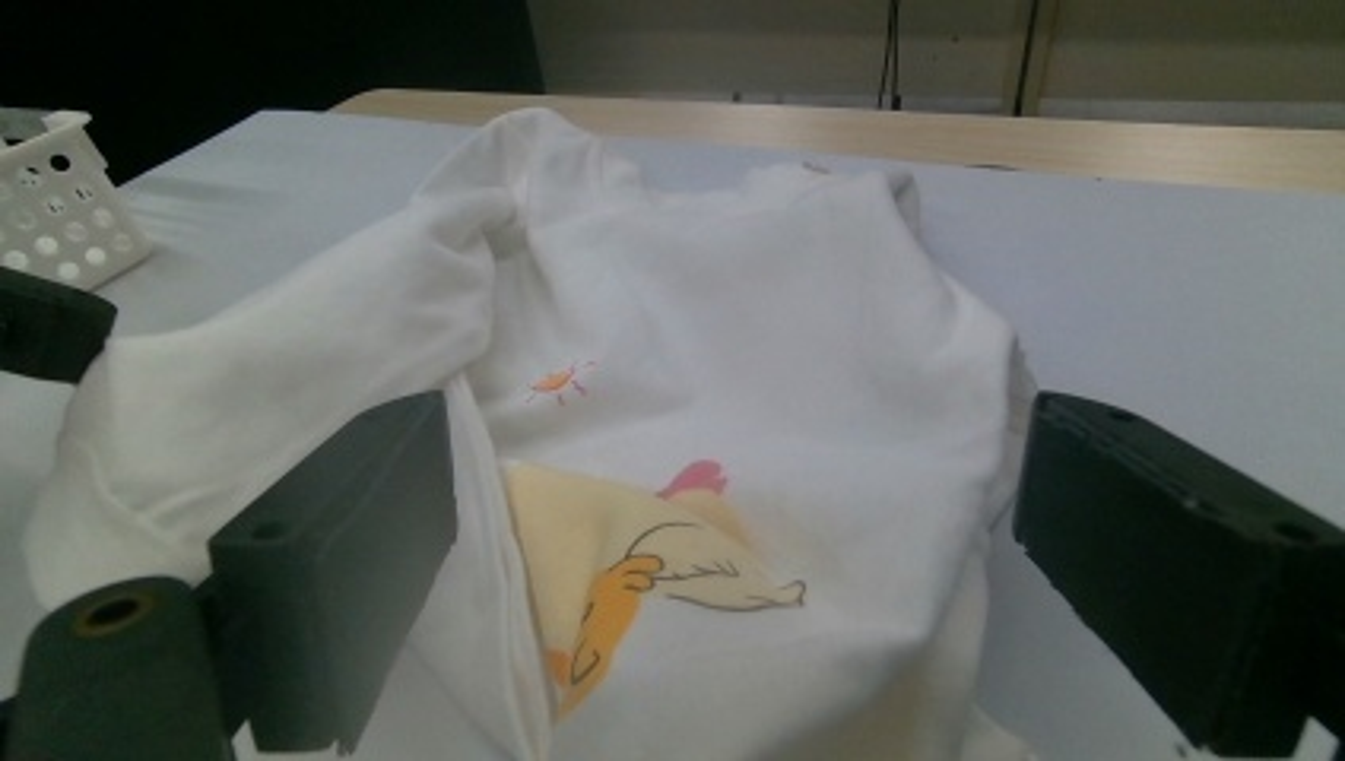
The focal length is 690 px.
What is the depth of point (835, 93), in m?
1.391
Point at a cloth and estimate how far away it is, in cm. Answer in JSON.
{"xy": [712, 356], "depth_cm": 23.0}
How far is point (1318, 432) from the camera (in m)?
0.184
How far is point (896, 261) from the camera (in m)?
0.191
